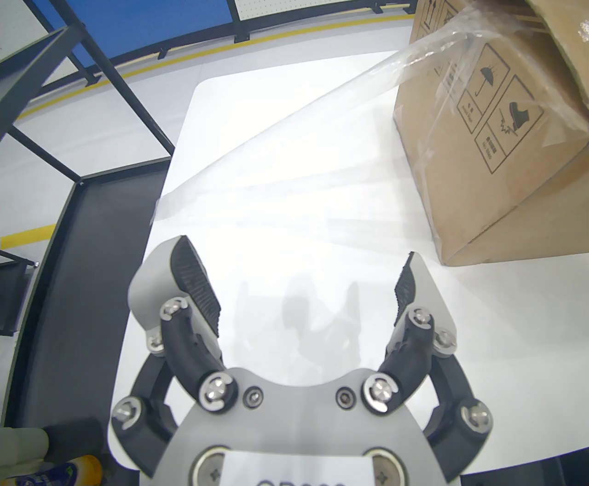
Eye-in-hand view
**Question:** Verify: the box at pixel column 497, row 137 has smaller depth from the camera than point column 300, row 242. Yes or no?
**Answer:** Yes.

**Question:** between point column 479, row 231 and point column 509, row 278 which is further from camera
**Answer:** point column 509, row 278

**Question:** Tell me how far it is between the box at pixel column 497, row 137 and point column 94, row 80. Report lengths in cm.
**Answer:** 307.3

